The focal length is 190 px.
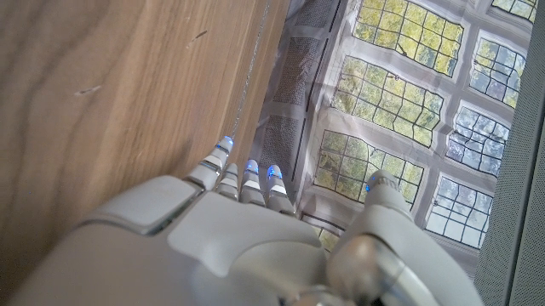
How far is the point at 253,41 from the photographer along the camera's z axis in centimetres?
33.5

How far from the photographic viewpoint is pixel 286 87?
1.940 ft

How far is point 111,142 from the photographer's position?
0.365 feet

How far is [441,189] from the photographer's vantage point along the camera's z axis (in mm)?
590

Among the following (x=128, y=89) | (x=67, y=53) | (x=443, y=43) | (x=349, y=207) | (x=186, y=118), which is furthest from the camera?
(x=443, y=43)

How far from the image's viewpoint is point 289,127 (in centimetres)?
58.4

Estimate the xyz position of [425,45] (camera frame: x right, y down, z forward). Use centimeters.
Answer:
(46.6, -32.9, 58.9)

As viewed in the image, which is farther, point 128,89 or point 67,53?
point 128,89

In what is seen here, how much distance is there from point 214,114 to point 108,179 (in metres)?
0.15

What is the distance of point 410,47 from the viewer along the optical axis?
0.58 meters

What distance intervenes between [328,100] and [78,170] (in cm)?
55.6

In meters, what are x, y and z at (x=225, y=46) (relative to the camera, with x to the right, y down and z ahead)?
(-0.060, -0.126, 0.227)

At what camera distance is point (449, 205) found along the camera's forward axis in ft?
1.94

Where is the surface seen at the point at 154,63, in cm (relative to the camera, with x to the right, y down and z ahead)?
(-8.1, -6.0, 12.7)

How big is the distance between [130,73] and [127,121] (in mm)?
27

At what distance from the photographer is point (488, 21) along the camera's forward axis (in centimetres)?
61.4

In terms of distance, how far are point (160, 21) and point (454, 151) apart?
0.81 meters

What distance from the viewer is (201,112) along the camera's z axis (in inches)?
8.27

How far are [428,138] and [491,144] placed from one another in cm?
23.3

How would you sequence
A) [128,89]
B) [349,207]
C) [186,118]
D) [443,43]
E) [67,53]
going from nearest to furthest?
[67,53] < [128,89] < [186,118] < [349,207] < [443,43]

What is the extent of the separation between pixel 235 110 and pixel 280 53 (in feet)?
1.24

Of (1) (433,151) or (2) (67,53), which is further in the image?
(1) (433,151)

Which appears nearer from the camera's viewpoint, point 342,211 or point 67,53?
point 67,53
